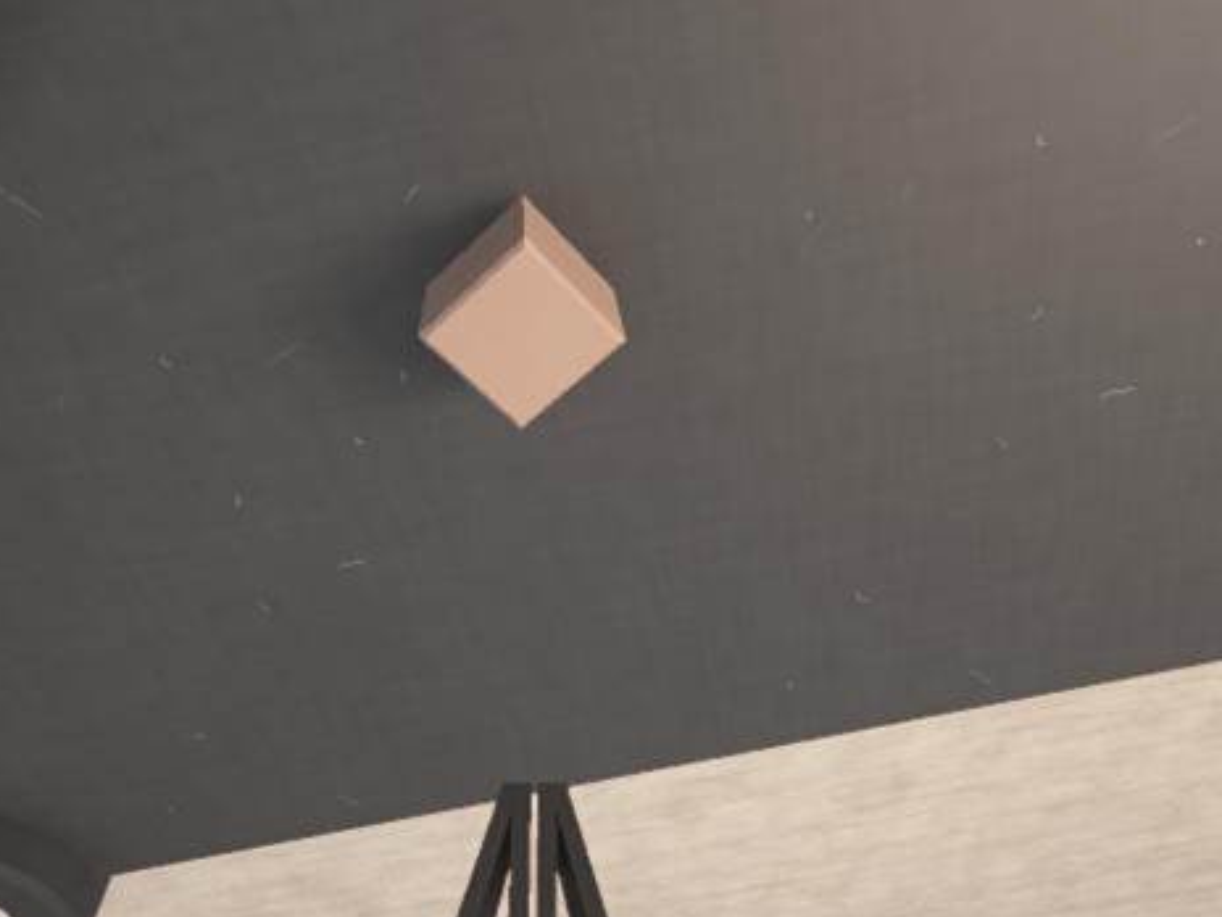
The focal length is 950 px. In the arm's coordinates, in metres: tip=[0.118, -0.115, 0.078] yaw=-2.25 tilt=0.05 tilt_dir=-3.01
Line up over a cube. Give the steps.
Cube: pixel (520, 314)
Where the gripper would land: (522, 378)
Error right in the picture ≈ -0.001 m
Error up in the picture ≈ 0.015 m
Picture right, in the arm's axes = (cos(yaw), sin(yaw)) = (cos(-2.25), sin(-2.25)) = (-0.628, -0.778)
Picture up, in the arm's axes = (-sin(yaw), cos(yaw)) = (0.778, -0.628)
Move = error right × picture right + error up × picture up = -0.001 × (-0.628, -0.778) + 0.015 × (0.778, -0.628) = (0.012, -0.009) m
Goal = tip + move = (0.118, -0.115) + (0.012, -0.009) = (0.130, -0.124) m
Length of the move = √(0.012² + (-0.009)²) = 0.015 m
Lined up before the move (within 0.02 m)? 0.015 < 0.02, so yes
